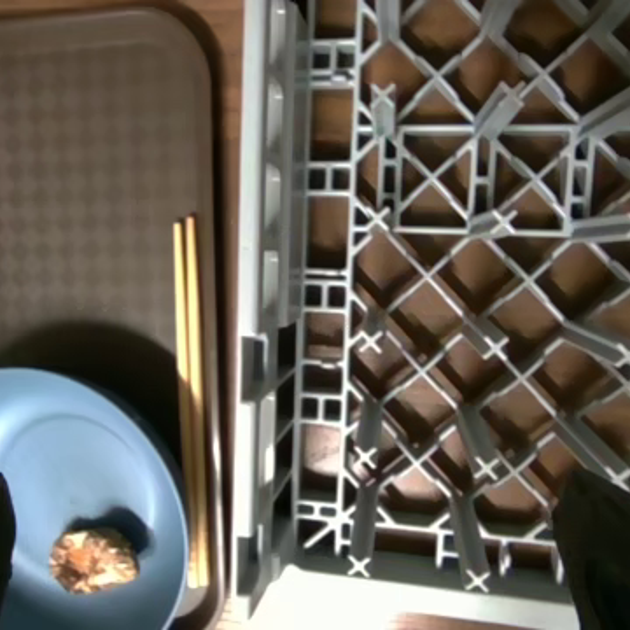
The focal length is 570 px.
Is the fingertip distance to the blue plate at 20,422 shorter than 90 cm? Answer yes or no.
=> yes
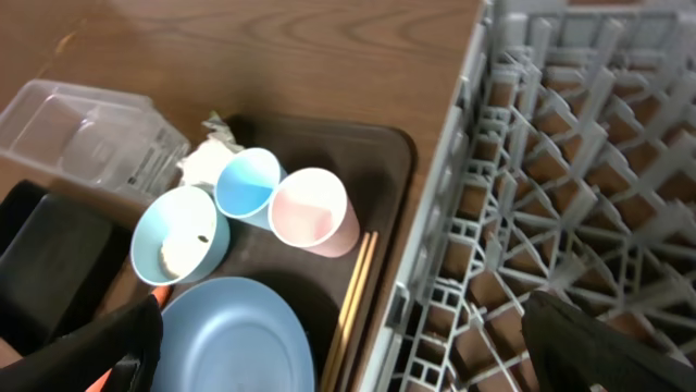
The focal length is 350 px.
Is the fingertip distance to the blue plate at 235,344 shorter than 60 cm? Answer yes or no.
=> yes
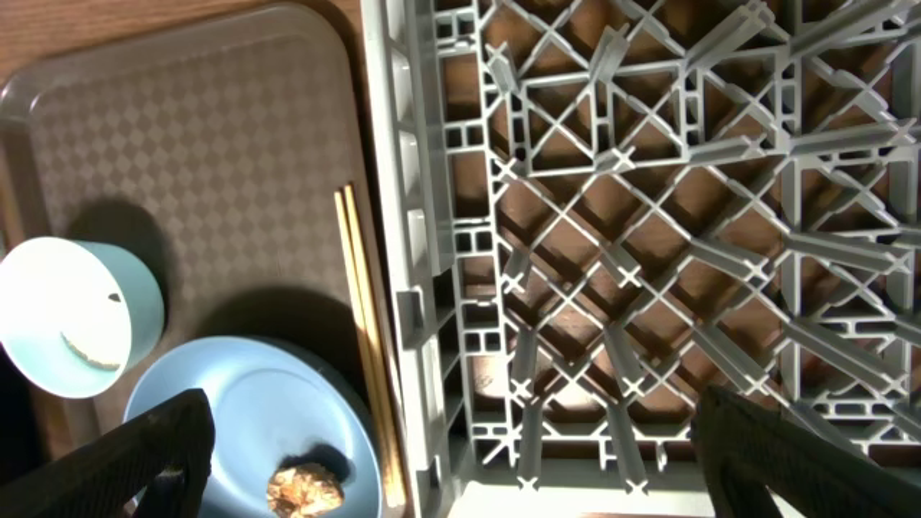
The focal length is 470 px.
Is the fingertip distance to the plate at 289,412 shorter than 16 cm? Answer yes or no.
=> no
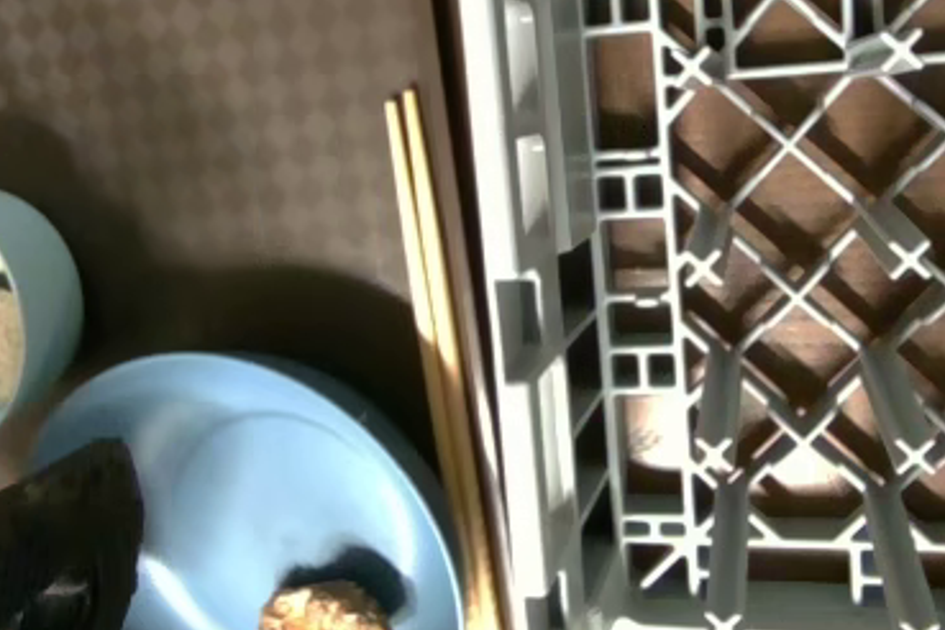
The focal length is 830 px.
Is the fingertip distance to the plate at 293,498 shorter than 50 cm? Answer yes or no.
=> yes
